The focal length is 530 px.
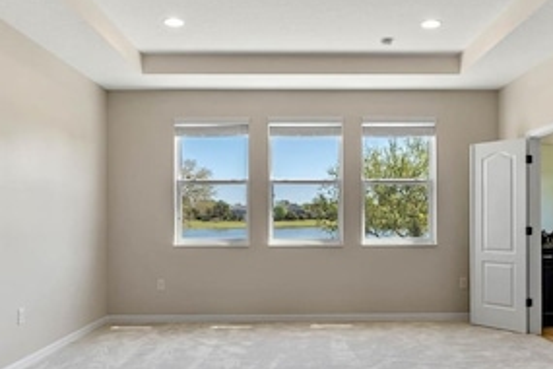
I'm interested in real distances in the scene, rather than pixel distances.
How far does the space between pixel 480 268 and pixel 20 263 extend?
457 centimetres

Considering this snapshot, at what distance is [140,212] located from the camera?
20.4ft

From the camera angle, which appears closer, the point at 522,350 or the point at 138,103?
the point at 522,350

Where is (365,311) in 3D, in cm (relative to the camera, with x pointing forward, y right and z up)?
(603, 106, -150)

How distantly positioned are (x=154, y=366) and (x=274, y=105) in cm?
323

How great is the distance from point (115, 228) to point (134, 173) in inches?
26.3

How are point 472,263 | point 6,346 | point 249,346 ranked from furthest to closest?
point 472,263 > point 249,346 > point 6,346

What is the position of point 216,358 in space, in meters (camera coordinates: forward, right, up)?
(4.53, -0.51, -1.51)

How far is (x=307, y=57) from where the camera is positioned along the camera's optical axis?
5580 millimetres

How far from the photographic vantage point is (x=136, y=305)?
614 centimetres

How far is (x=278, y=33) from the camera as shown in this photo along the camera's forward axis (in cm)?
496

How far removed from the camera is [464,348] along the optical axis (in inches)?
183

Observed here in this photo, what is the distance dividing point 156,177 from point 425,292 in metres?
3.42

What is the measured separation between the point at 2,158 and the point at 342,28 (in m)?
2.98

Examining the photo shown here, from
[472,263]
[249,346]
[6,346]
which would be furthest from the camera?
[472,263]

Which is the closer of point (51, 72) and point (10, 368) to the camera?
point (10, 368)

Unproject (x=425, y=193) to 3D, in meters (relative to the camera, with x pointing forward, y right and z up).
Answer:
(6.20, 1.81, -0.12)

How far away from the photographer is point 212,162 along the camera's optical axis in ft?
20.7

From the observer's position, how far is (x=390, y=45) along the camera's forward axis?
5.25 metres

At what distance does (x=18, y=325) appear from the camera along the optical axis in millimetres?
4306

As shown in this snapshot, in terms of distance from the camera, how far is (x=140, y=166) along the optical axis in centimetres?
625

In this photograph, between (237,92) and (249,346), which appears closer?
(249,346)

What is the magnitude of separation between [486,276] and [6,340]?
4661 millimetres
